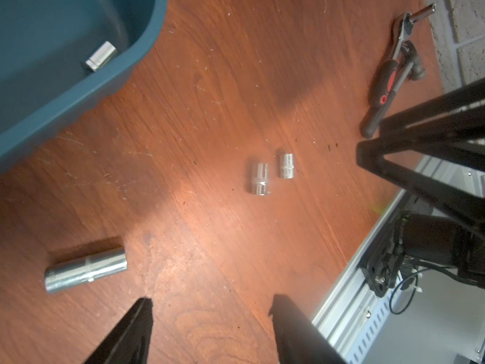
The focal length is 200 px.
Operator: For a 4 cm opening, is the long socket located at column 85, row 269 narrow enough? True or false?
Robot: true
Operator: What's the camera depth reading for the long socket located at column 85, row 269? A rough figure will do.
Robot: approx. 14 cm
